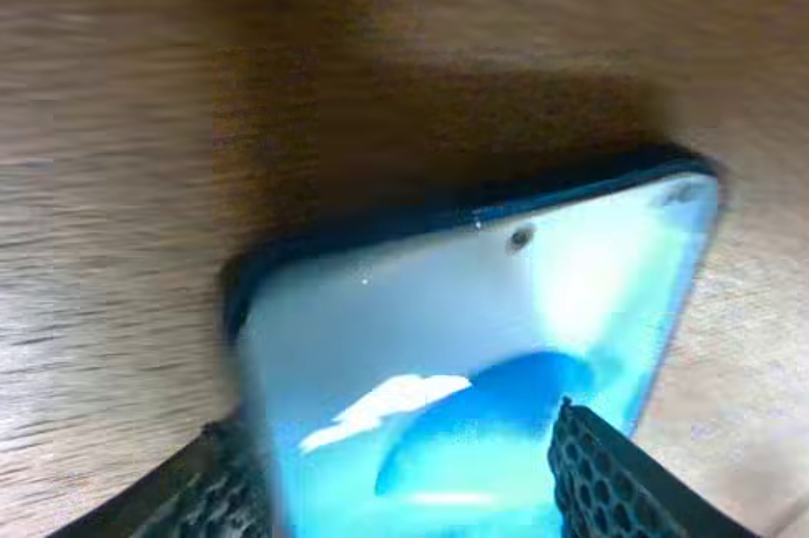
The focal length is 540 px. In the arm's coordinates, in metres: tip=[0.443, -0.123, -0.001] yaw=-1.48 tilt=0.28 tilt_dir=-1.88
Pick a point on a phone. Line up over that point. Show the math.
Phone: pixel (422, 322)
Spot straight below the gripper: (419, 427)
Error right in the picture ≈ 0.000 m
Error up in the picture ≈ 0.024 m
Picture right, in the arm's axes = (cos(yaw), sin(yaw)) = (cos(-1.48), sin(-1.48)) = (0.091, -0.996)
Picture up, in the arm's axes = (-sin(yaw), cos(yaw)) = (0.996, 0.091)
Move = error right × picture right + error up × picture up = 0.000 × (0.091, -0.996) + 0.024 × (0.996, 0.091) = (0.024, 0.002) m
New position = tip + move = (0.443, -0.123) + (0.024, 0.002) = (0.467, -0.121) m
Distance to move = √(0.024² + 0.002²) = 0.024 m
Lined up already (within 0.02 m)? 0.024 ≥ 0.02, so no
